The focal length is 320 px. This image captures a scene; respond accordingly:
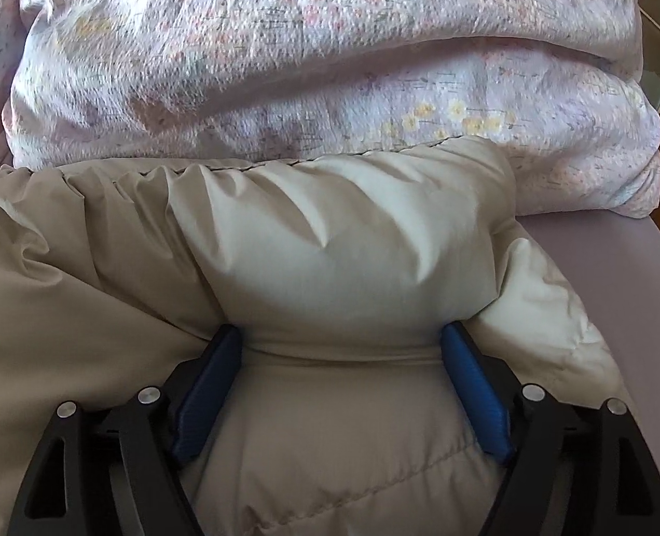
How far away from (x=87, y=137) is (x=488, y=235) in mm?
211

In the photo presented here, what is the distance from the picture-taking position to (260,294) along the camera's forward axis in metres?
0.106

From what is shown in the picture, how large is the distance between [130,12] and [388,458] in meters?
0.232

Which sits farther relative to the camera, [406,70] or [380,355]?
[406,70]

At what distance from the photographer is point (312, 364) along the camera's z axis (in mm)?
121

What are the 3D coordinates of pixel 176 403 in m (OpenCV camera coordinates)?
(-0.042, 0.038, 0.075)

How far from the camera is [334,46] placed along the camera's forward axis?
0.392ft

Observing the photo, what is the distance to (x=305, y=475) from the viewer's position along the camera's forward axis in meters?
0.085

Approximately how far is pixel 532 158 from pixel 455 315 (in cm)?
11.4

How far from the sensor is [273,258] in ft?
0.331

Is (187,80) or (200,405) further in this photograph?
(187,80)

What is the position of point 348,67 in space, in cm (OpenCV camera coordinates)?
(0.9, -10.0, 13.8)

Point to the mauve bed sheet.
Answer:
(654,325)

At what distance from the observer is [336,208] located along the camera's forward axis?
0.103 metres

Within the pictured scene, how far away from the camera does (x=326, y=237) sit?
100mm

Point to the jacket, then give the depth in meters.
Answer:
(334, 256), 0.100 meters

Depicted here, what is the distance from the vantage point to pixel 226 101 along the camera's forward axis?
5.73 inches

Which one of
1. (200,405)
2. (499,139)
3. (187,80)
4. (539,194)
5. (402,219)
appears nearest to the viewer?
(200,405)

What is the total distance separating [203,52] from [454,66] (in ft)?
0.422
